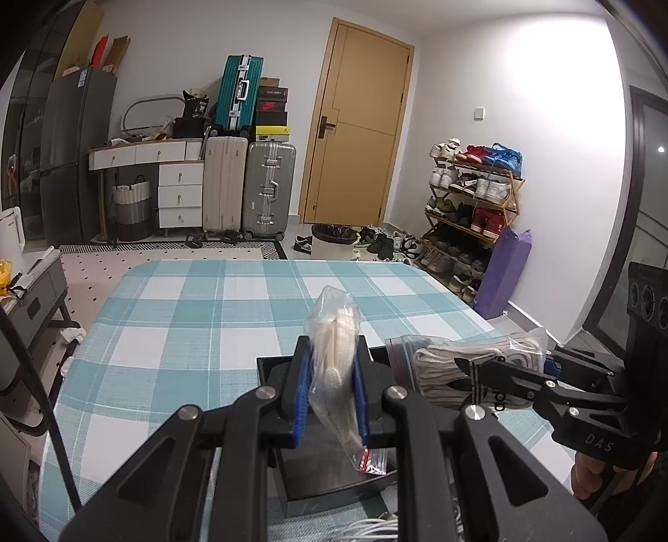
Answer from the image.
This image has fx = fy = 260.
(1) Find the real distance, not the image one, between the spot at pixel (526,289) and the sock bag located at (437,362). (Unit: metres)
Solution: 1.57
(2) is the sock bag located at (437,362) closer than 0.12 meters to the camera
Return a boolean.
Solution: false
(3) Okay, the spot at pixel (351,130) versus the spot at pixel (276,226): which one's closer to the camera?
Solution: spot at pixel (276,226)
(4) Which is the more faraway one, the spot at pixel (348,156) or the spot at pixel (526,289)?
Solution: spot at pixel (348,156)
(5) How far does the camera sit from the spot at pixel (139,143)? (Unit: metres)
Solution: 1.19
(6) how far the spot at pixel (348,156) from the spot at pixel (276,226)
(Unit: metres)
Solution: 1.04
